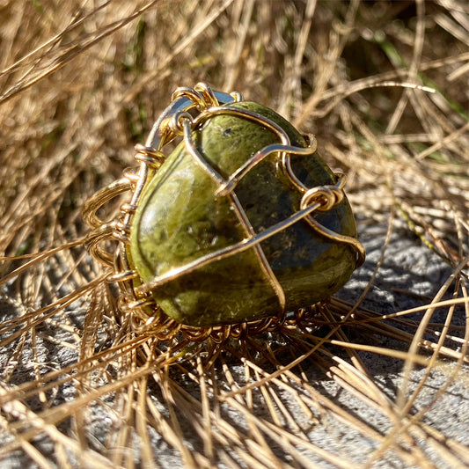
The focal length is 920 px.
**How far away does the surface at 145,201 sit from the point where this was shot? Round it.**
10 cm

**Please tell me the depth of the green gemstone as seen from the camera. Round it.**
10 cm

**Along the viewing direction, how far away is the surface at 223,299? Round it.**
10 cm

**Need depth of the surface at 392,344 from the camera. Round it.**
11 cm

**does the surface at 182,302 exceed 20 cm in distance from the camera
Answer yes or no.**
no

